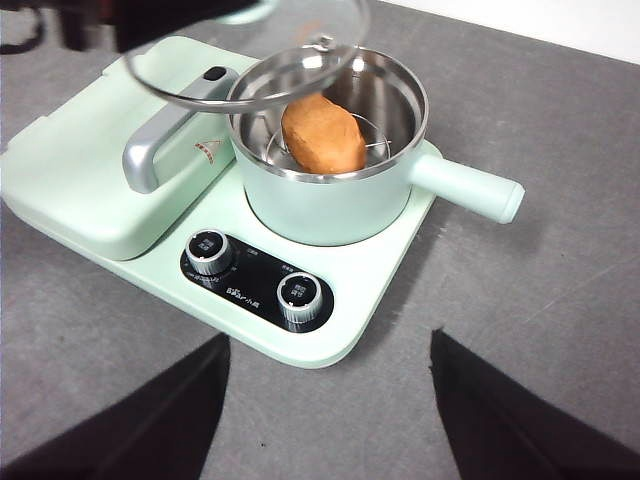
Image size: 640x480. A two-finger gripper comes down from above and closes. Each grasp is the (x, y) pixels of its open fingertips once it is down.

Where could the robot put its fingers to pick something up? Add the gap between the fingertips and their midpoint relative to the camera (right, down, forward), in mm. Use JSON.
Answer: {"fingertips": [[200, 227], [205, 291]], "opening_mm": 63, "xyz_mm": [-102, 16, 367]}

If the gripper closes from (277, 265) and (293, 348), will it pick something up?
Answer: No

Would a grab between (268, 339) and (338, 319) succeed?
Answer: No

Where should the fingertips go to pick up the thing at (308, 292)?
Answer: [[265, 305], [335, 297]]

